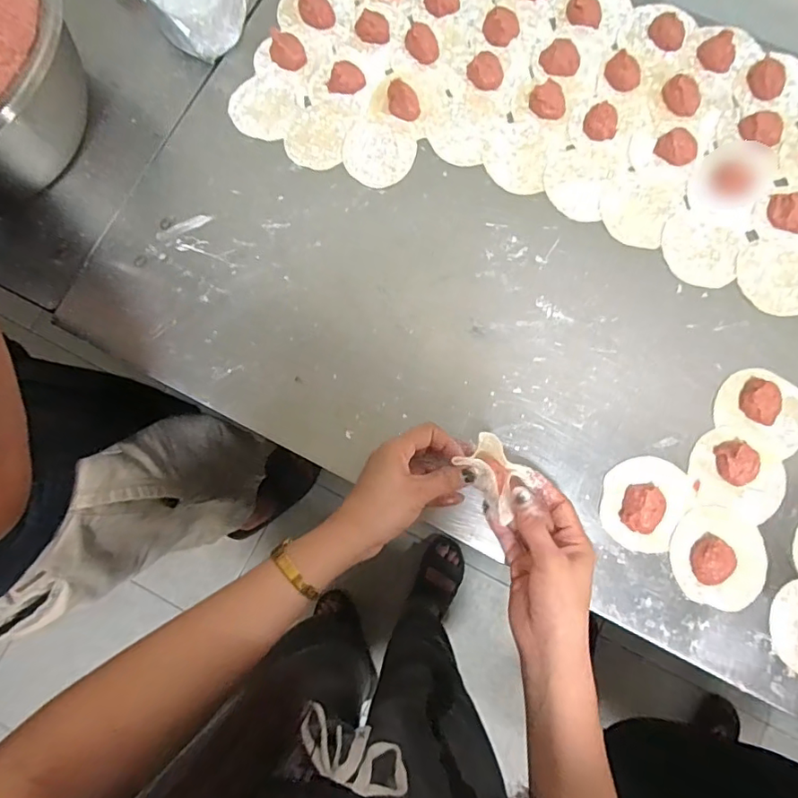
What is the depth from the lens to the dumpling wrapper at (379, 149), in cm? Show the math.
Edge pixels: (346, 135), (410, 170)
Physical size across the view ≈ 7.4 cm
Size in the image = √((410 − 346)² + (170 − 135)²) = 73 px
Focal length ≈ 520 px
Depth = focal length × physical size / size in the image = 520 × 7.4 / 73 = 52.7 cm
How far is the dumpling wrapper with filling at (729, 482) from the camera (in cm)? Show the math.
Edge pixels: (690, 454), (786, 492)
Physical size across the view ≈ 9.1 cm
Size in the image = √((786 − 690)² + (492 − 454)²) = 103 px
Depth = focal length × physical size / size in the image = 520 × 9.1 / 103 = 45.9 cm
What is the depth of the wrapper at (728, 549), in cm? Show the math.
Edge pixels: (719, 507), (719, 610)
Physical size across the view ≈ 8.8 cm
Size in the image = 610 − 507 = 103 px
Depth = focal length × physical size / size in the image = 520 × 8.8 / 103 = 44.4 cm
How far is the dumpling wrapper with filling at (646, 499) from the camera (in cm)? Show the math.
Edge pixels: (646, 456), (646, 554)
Physical size across the view ≈ 8.6 cm
Size in the image = 554 − 456 = 98 px
Depth = focal length × physical size / size in the image = 520 × 8.6 / 98 = 45.6 cm
